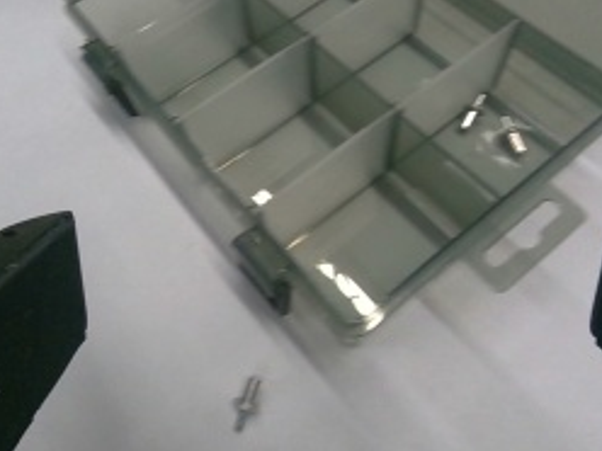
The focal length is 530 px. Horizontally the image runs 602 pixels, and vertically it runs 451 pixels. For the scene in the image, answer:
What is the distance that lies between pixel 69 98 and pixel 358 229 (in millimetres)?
157

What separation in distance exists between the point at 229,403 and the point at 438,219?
0.345 feet

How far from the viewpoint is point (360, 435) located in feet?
0.59

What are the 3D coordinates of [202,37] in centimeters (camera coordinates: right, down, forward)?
(-4.4, -8.5, 23.3)

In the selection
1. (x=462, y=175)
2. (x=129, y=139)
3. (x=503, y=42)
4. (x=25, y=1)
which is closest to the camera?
(x=462, y=175)

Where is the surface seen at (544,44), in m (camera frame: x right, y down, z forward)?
(0.093, -0.069, 0.200)

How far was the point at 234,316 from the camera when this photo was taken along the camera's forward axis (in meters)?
0.20

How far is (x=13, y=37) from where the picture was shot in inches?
10.76

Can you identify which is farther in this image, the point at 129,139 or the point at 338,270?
the point at 129,139

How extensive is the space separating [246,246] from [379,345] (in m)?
0.06

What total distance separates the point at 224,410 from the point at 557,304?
12.6cm

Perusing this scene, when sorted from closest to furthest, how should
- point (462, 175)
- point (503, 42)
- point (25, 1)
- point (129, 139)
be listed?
point (462, 175), point (503, 42), point (129, 139), point (25, 1)

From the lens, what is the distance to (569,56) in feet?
0.64

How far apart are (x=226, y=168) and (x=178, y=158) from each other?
24 millimetres

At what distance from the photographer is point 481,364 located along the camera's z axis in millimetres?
187

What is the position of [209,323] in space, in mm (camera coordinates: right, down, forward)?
(-35, 37, 200)

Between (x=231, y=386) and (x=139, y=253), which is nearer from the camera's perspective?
(x=231, y=386)

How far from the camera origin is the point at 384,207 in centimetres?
21.4

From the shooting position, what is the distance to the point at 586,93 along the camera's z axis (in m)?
0.20

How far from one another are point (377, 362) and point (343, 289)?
0.03 m

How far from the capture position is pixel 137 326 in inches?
7.95

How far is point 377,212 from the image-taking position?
21.3cm
